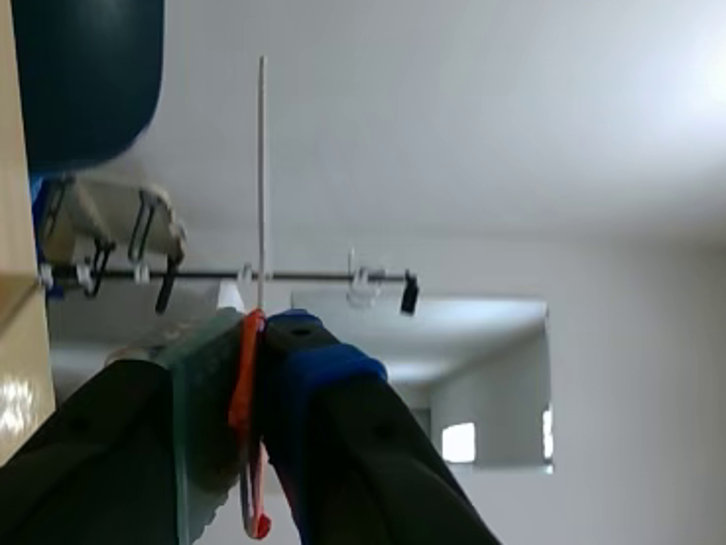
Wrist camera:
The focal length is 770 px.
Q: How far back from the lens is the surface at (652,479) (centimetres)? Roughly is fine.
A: I'd say 248 cm.
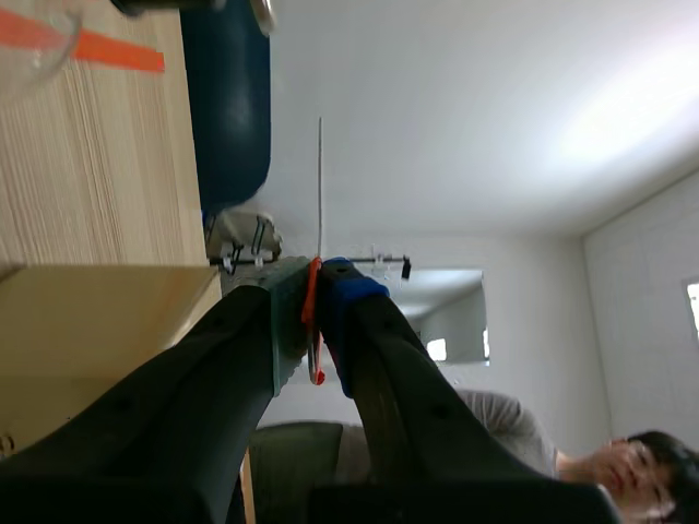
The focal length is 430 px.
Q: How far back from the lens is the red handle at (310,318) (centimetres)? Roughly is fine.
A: I'd say 12 cm.
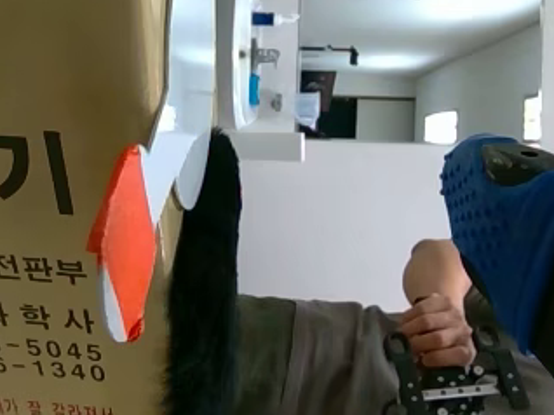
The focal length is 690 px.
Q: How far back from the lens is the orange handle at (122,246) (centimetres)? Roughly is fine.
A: I'd say 11 cm.
